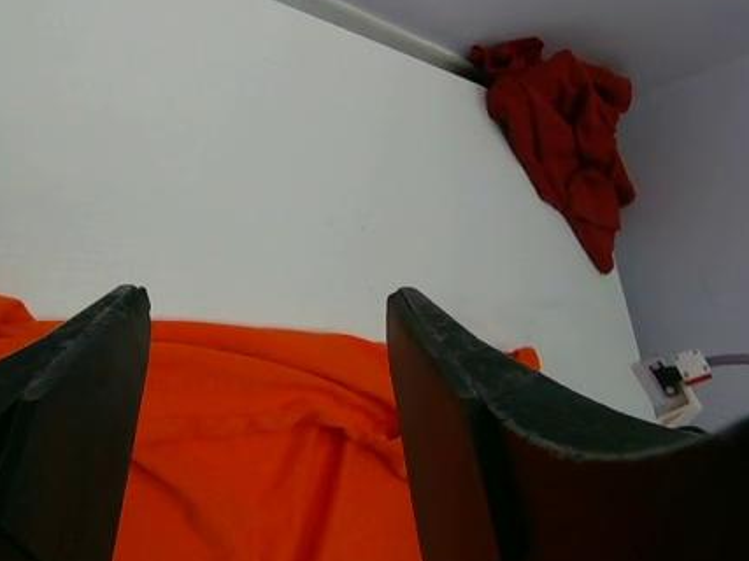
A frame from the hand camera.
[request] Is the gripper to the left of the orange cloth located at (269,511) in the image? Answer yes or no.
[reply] no
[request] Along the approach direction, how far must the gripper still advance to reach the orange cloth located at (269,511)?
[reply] about 1.6 inches
